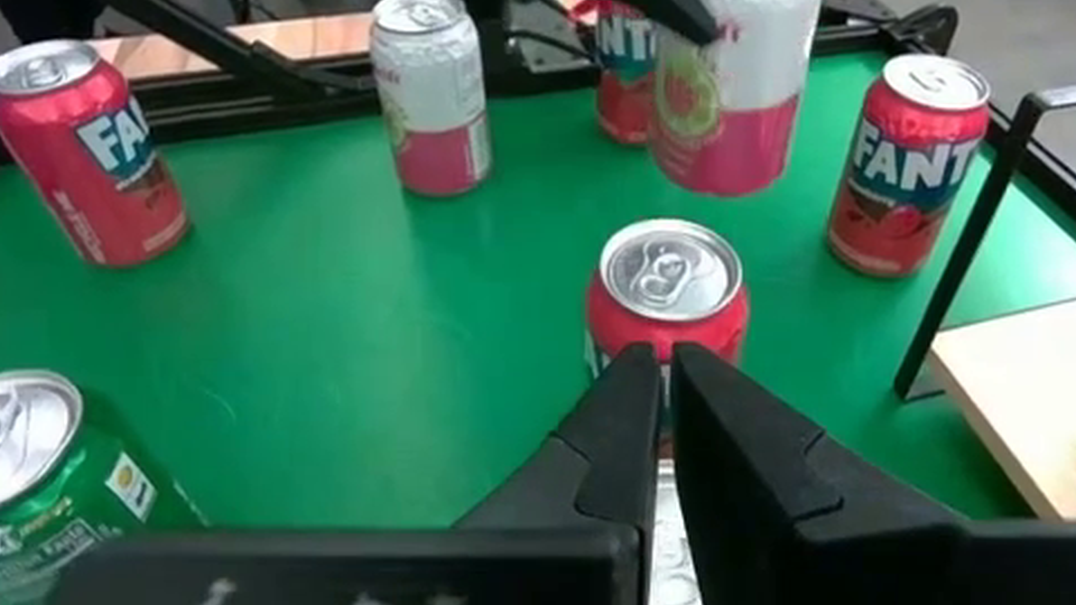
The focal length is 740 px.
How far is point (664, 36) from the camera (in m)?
0.29
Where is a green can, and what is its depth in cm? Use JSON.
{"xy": [32, 480], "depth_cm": 20.8}
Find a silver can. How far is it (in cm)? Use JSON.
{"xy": [424, 34], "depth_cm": 41.6}
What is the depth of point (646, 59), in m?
0.49
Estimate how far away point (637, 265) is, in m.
0.28
